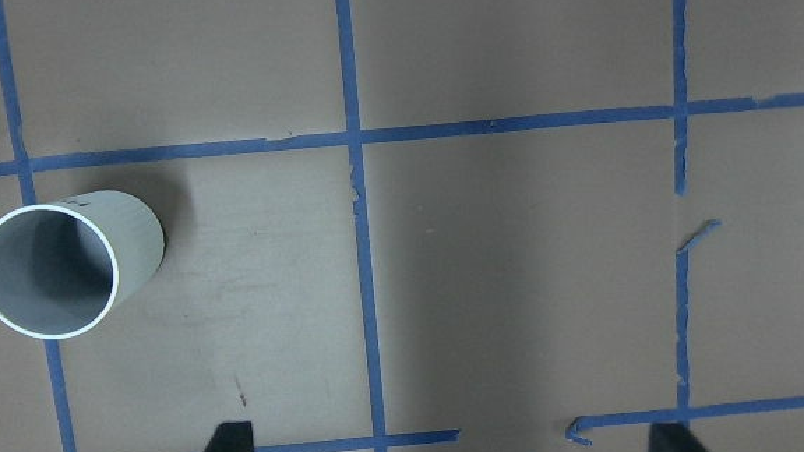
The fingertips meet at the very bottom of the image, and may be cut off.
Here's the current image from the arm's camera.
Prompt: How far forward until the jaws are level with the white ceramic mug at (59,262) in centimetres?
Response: 29.7cm

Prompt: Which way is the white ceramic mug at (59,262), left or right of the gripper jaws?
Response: left

